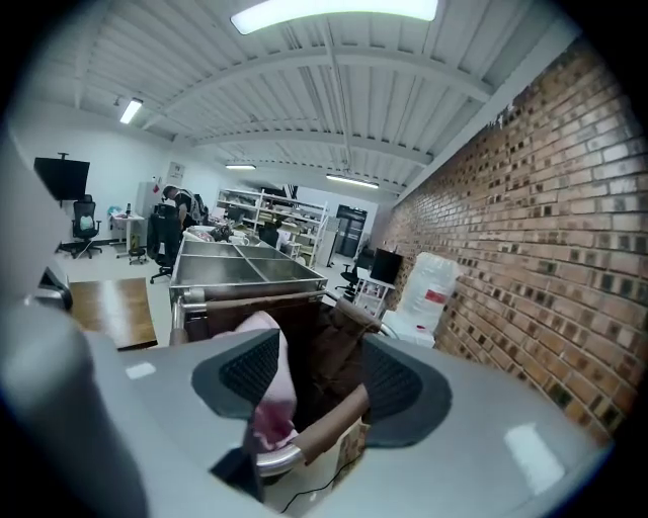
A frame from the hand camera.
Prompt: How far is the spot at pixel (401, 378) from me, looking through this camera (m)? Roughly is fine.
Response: About 0.05 m

